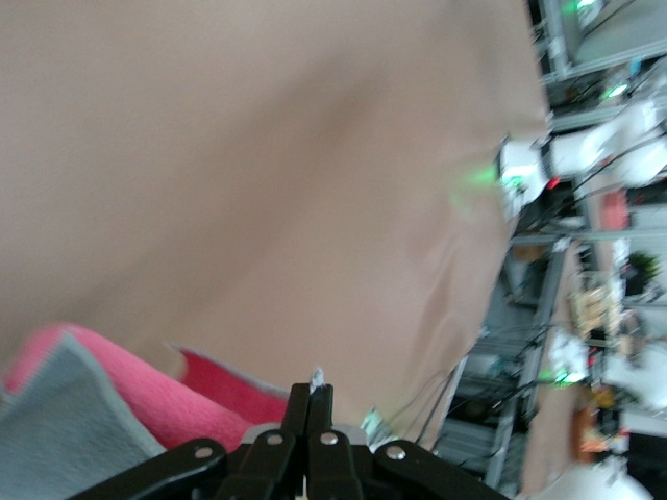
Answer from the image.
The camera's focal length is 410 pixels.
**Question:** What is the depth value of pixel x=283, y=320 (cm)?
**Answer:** 55.8 cm

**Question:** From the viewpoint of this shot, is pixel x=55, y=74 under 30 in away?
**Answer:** yes

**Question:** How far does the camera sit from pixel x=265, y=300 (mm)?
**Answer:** 533 mm

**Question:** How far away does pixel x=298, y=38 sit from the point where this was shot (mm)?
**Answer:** 595 mm

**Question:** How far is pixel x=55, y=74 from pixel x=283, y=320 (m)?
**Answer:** 0.368 m

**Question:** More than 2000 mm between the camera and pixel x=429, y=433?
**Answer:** no

